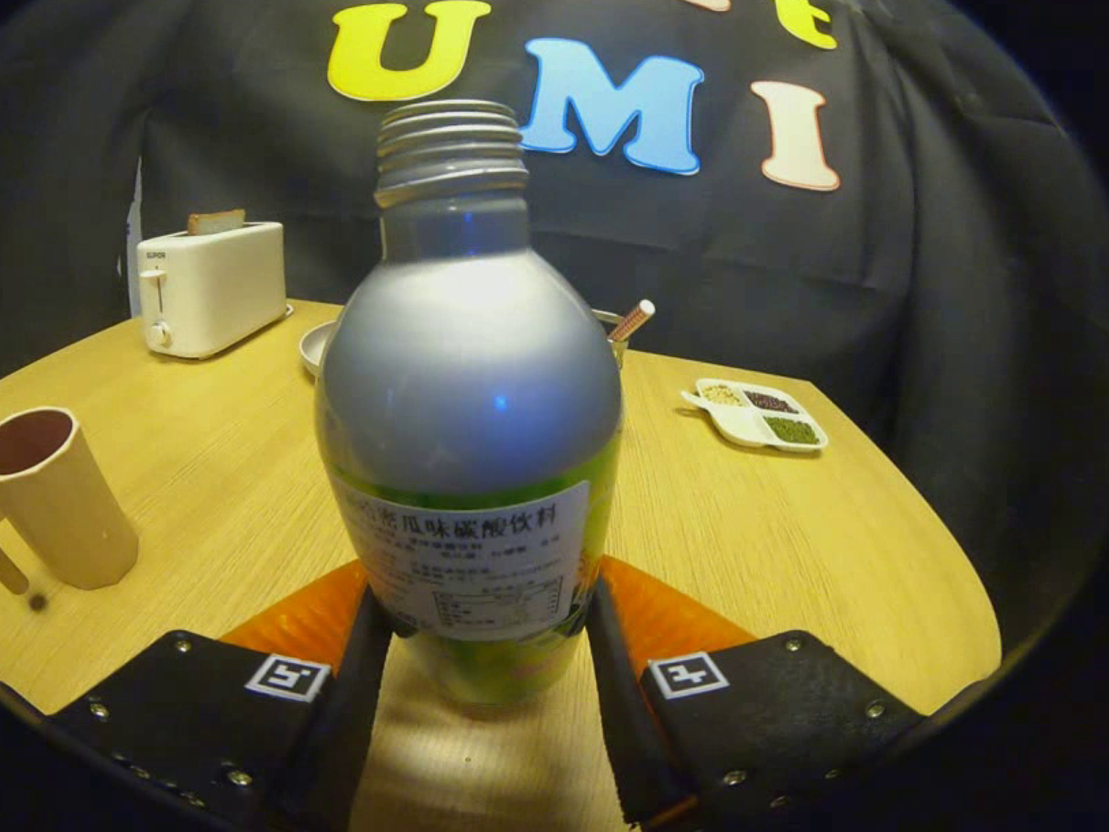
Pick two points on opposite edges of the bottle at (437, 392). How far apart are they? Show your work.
True size ≈ 5.8 cm
Endpoints: (316, 375), (623, 420)
Size in pixels = √((623 - 316)² + (420 - 375)²) = 310 px
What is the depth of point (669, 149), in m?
0.583
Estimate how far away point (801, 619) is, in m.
0.182
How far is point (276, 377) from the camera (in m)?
0.448
